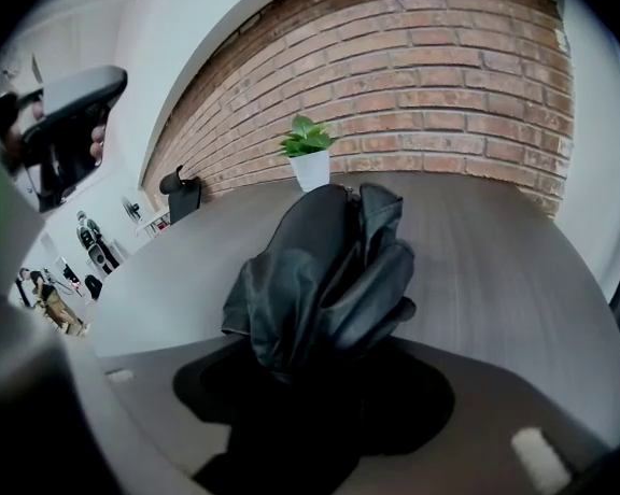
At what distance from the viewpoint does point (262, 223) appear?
0.322 m

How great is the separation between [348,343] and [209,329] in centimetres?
14.3

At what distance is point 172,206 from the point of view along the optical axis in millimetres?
1057

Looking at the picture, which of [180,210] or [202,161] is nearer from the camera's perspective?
[202,161]

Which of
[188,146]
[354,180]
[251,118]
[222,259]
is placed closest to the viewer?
[222,259]

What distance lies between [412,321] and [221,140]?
1.015 m

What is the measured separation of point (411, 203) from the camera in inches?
9.96

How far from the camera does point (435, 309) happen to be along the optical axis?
0.105 meters

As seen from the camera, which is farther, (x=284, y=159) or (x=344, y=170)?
(x=284, y=159)

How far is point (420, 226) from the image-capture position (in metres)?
0.196

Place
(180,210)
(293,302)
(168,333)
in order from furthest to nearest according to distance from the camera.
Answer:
(180,210)
(168,333)
(293,302)

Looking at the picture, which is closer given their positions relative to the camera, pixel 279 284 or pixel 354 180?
pixel 279 284

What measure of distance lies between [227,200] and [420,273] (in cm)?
70.5

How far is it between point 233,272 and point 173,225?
646mm

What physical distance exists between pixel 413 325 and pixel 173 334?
240mm

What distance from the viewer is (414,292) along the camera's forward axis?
0.124 metres

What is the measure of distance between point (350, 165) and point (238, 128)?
54.4cm

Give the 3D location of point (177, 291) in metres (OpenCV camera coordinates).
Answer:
(-0.205, 0.066, 0.204)

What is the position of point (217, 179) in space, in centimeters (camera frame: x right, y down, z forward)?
(-58.0, -43.4, 90.7)

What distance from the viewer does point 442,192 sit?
10.52 inches

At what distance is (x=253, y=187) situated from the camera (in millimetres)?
695

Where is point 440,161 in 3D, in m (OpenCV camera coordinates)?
(0.357, -0.238, 0.344)

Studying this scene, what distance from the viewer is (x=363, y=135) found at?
41.8cm
